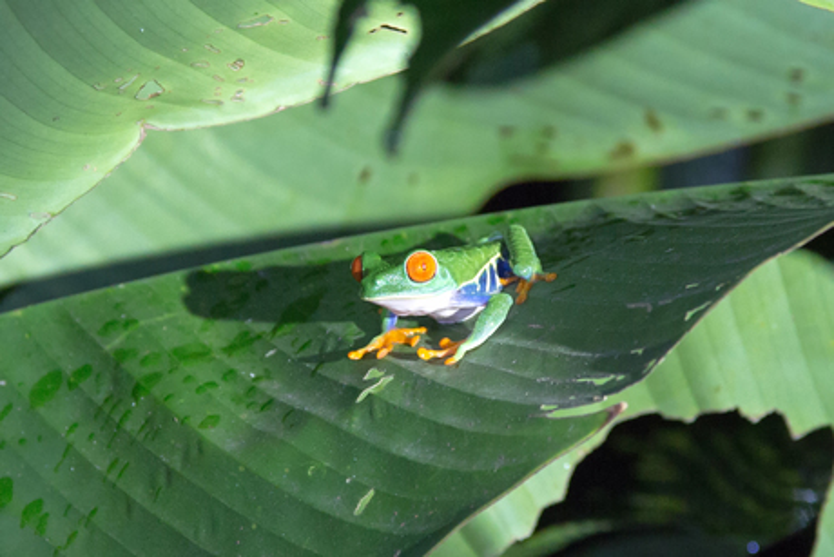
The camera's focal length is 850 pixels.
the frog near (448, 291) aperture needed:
2.5 centimetres
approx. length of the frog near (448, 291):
5.0 centimetres
